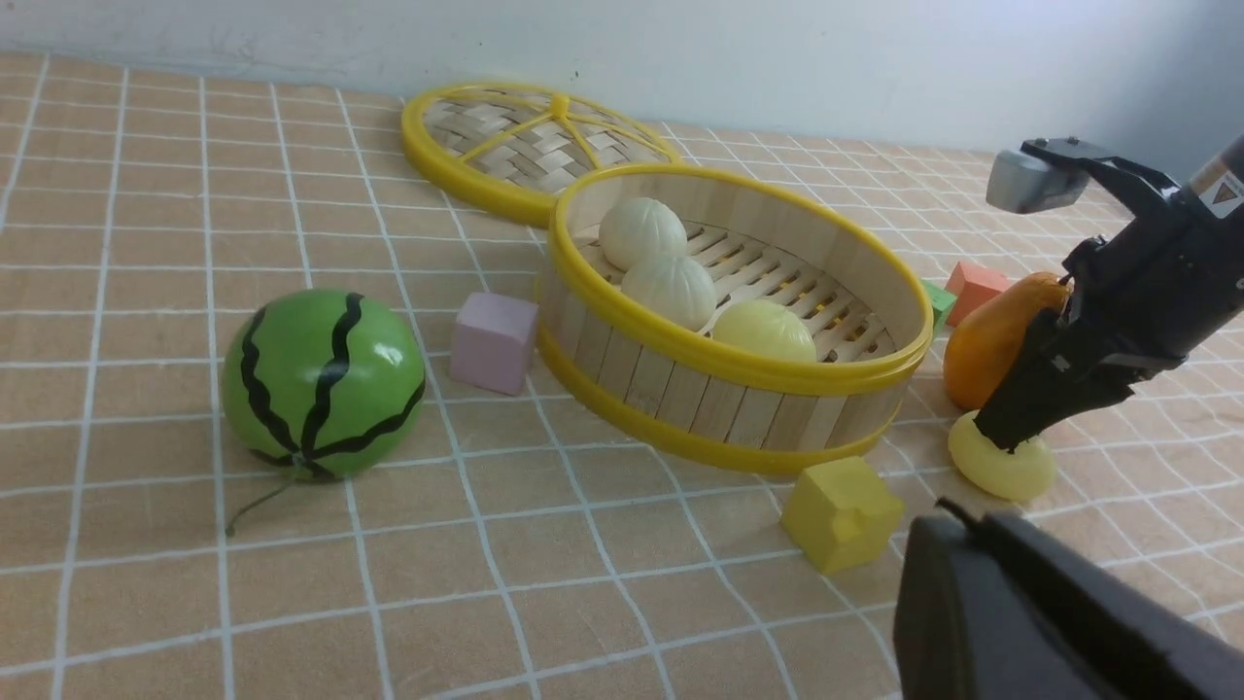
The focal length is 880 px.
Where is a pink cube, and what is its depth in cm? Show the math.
Location: (494, 327)
Edges: (482, 387), (503, 296)
Size in pixels = √((503 − 482)² + (387 − 296)²) = 93 px
Real size ≈ 4.7 cm
Depth = focal length × real size / size in pixels = 880 × 4.7 / 93 = 44.5 cm
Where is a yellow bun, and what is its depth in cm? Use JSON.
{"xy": [1017, 474], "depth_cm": 45.0}
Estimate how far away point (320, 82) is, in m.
0.697
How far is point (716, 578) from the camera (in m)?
0.373
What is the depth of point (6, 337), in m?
0.383
